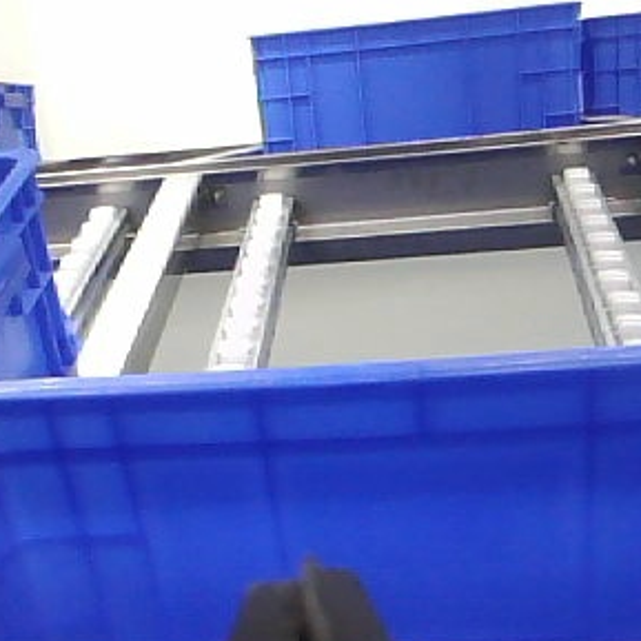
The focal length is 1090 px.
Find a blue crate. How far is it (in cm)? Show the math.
Position in the image: (482, 74)
Edges: (260, 96), (578, 63)
Apparent size = sqrt((578 - 260)^2 + (96 - 63)^2) = 320 px
Actual size ≈ 42.2 cm
Distance = focal length * actual size / apparent size = 1090 * 42.2 / 320 = 143.7 cm
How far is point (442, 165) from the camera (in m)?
1.10
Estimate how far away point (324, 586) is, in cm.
11.0
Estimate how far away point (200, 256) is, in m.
1.12
